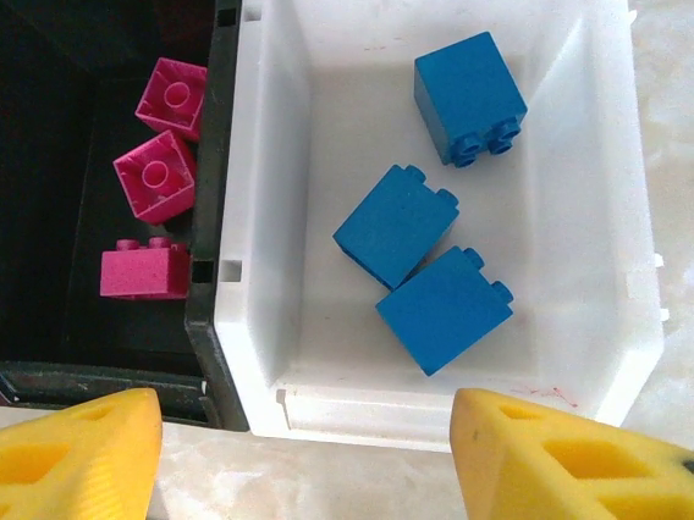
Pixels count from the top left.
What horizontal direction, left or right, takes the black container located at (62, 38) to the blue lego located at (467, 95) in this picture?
Right
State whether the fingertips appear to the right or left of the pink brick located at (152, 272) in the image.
Right
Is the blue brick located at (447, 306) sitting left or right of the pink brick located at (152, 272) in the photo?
Right
